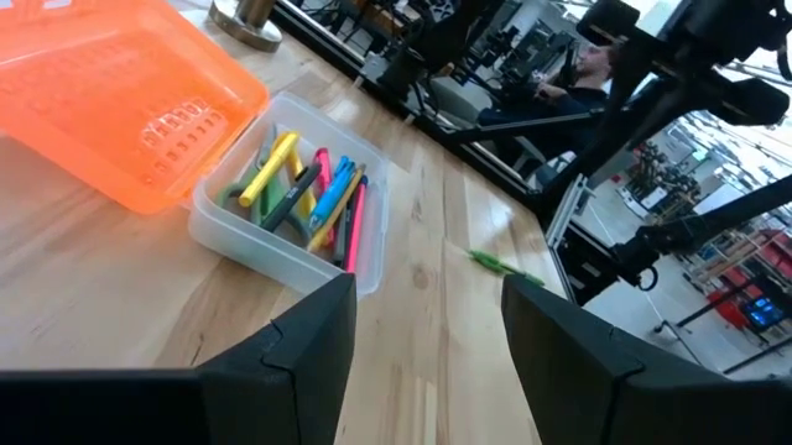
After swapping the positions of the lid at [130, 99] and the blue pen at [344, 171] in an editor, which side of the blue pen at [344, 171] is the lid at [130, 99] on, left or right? right
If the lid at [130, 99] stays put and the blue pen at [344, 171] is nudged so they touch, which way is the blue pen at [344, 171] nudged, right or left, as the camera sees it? left
